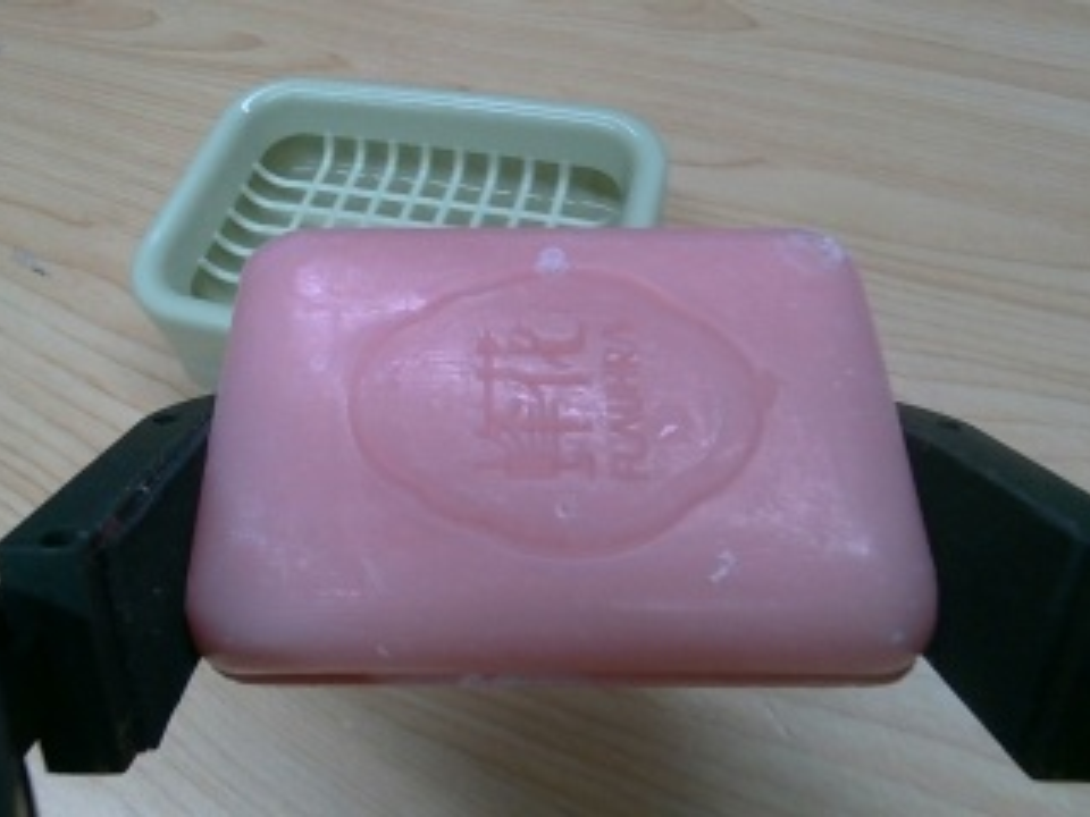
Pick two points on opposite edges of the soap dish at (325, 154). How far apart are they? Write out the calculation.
Physical span ≈ 12.0 cm
Edges: (135, 273), (593, 106)
Span in the image = √((593 - 135)² + (273 - 106)²) = 487 px
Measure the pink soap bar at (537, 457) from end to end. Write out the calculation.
Physical span ≈ 7.1 cm
Edges: (209, 457), (904, 457)
Span in the image = 904 - 209 = 695 px
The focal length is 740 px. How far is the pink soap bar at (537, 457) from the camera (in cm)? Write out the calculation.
Distance from the camera = focal length · physical span / span in the image = 740 · 7.1 / 695 = 7.6 cm
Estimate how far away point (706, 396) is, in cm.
7.5
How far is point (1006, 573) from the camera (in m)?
0.07
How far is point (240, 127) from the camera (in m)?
0.20
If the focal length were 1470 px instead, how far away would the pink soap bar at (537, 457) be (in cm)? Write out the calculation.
Distance from the camera = focal length · physical span / span in the image = 1470 · 7.1 / 695 = 15.0 cm
